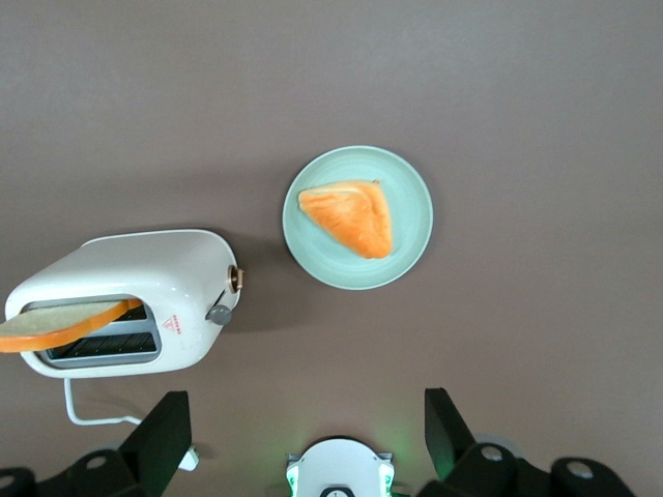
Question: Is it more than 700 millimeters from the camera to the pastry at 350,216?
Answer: No

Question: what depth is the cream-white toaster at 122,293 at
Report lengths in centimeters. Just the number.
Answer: 42.2

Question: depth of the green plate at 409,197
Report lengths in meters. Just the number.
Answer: 0.535

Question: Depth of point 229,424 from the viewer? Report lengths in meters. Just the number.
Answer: 0.684

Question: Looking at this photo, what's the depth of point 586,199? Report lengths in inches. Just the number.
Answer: 21.4

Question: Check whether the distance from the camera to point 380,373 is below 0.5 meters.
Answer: No

